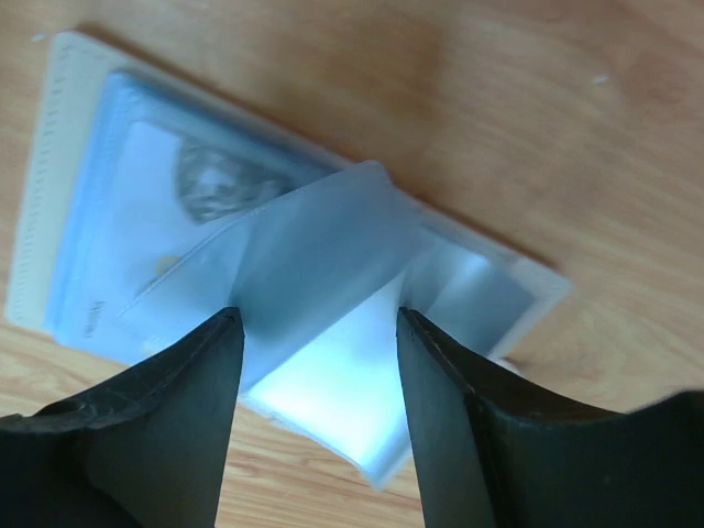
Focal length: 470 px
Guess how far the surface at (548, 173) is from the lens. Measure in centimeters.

About 13.7 cm

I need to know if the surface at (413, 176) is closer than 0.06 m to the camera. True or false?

False

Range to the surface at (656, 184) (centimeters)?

About 14.1 cm

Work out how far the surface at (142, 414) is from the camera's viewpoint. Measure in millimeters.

About 70 mm

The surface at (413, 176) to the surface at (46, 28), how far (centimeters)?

About 10.0 cm

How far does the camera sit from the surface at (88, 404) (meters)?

About 0.072 m

